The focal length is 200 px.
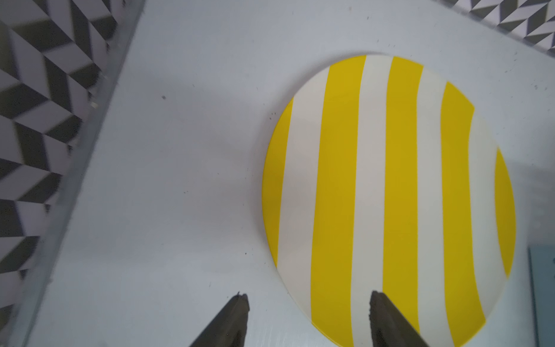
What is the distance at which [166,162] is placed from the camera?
173 mm

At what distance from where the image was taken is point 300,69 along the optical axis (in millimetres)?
205

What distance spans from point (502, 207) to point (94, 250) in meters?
0.38

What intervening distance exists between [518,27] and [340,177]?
31.0 cm

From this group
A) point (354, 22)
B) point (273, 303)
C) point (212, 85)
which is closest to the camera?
point (273, 303)

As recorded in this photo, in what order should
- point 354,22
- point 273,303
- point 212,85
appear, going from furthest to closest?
point 354,22
point 212,85
point 273,303

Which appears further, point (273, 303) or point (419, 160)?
point (419, 160)

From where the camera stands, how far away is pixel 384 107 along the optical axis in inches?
7.98

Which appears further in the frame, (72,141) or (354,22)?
(354,22)

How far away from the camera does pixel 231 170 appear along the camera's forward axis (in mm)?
178

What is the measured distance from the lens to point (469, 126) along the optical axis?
0.21 meters

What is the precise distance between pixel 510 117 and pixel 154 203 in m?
0.40

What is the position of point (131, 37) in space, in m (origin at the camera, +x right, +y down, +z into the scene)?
(-0.128, -0.111, 0.191)

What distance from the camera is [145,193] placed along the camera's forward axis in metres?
0.17

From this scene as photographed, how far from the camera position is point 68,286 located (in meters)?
0.15

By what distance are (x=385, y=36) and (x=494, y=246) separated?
242 mm

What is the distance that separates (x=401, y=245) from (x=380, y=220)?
0.096ft

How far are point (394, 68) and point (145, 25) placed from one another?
0.24 meters

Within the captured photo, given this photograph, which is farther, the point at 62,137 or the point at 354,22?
the point at 354,22

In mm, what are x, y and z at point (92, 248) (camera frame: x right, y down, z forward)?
(-137, 53, 155)

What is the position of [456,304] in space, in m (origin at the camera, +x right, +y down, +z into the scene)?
(0.165, 0.113, 0.167)

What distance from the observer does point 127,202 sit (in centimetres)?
16.4

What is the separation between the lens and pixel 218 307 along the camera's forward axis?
15.7 centimetres
